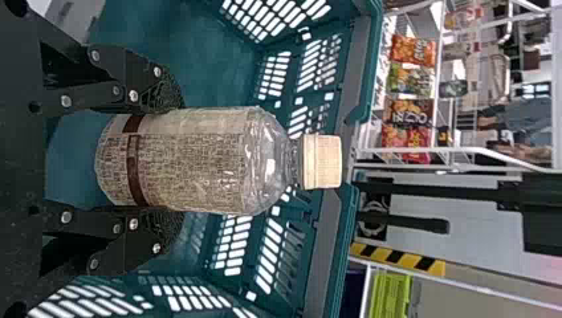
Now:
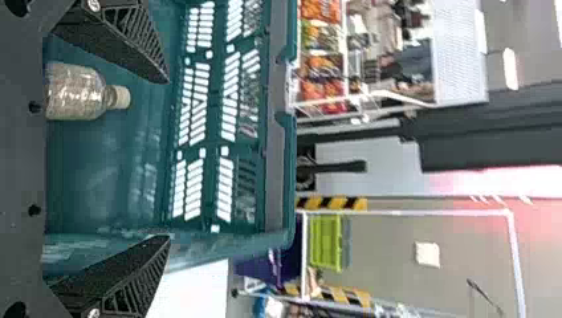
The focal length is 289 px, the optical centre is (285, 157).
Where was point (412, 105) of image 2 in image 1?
[518, 167]
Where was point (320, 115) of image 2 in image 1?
[399, 163]
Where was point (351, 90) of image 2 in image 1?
[439, 142]
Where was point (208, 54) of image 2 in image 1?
[277, 104]
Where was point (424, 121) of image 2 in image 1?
[534, 187]
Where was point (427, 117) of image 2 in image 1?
[538, 183]
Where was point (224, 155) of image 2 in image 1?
[274, 216]
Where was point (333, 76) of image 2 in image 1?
[419, 122]
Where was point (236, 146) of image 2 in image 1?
[288, 208]
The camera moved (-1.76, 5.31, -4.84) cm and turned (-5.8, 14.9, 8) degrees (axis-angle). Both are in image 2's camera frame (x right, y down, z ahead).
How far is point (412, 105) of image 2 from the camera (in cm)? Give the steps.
In image 1: (518, 167)
Lens distortion: small
Without the rotation = (518, 167) rotated by (5.8, -14.9, -8) degrees = (412, 115)
Shift in y = 115 - 105 = 10 px
Pixels from centre = 115 - 157 = -42 px
Depth = (focal length · move down - pixels from centre · move ahead) / shift = (289 · 5.31 - (-42) · (-4.84)) / 10 = (1534.59 - 203.28) / 10 = 1331.31 / 10 = 133.1 cm
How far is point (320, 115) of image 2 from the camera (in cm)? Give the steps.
In image 1: (399, 163)
Lens distortion: small
Without the rotation = (399, 163) rotated by (5.8, -14.9, -8) degrees = (317, 124)
Shift in y = 124 - 115 = 9 px, too small to triangulate
Depth ≈ 153.4 cm
